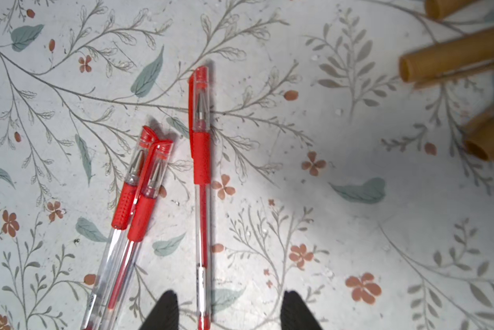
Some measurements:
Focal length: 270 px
**Find the offset of the red pen at column 199, row 113 from the fingertip point, expressed in the gripper frame.**
Measured from the fingertips in the gripper frame, the red pen at column 199, row 113 lies 2.2 centimeters left, 3.9 centimeters up and 8.8 centimeters forward.

